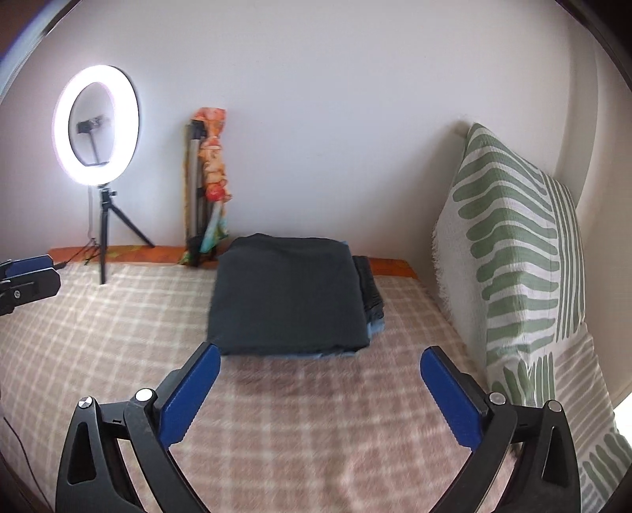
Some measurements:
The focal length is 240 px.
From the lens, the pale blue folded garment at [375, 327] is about 39.5 centimetres away.
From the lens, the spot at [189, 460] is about 19.2 centimetres away.
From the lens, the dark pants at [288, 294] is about 35.0 centimetres away.
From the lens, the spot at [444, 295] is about 47.9 centimetres away.
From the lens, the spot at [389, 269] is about 58.7 centimetres away.
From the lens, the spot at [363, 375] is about 33.6 centimetres away.
